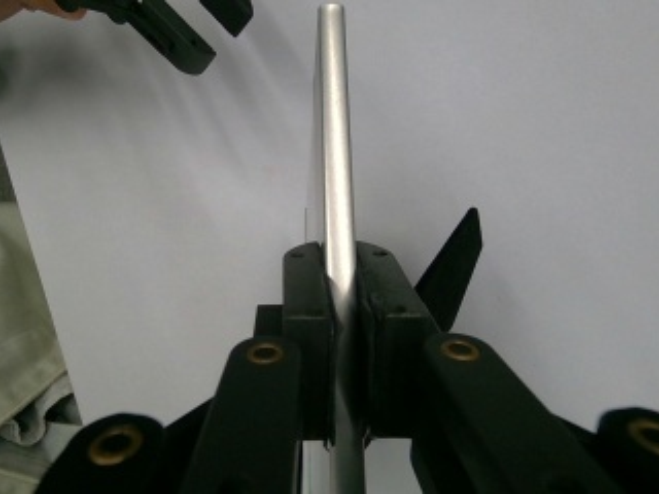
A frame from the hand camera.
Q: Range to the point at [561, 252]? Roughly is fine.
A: Around 28 centimetres.
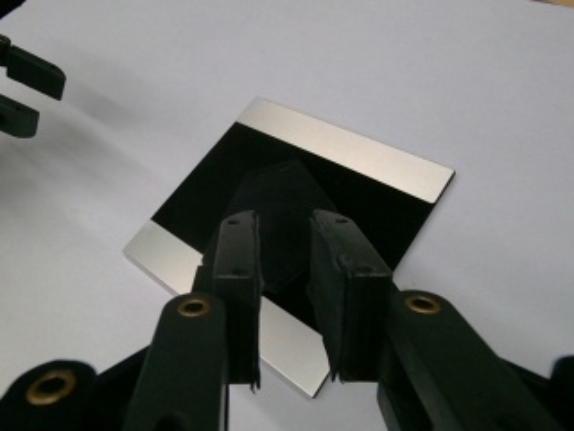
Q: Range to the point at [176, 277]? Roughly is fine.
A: Around 25 centimetres.
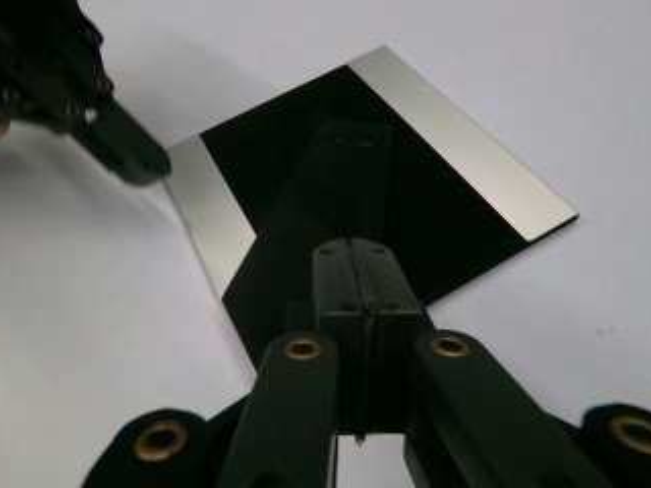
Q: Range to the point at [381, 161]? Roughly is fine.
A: Around 23 centimetres.
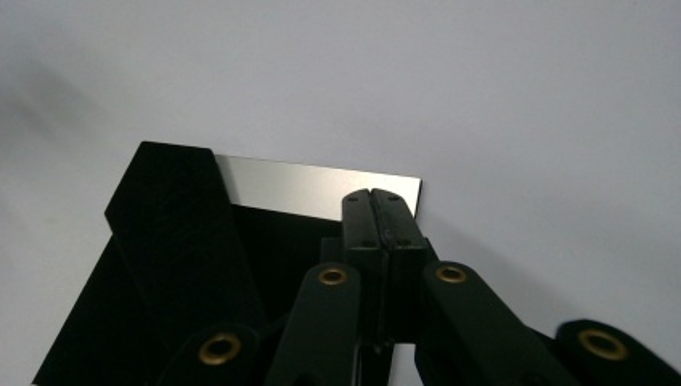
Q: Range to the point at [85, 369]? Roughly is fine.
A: Around 16 centimetres.
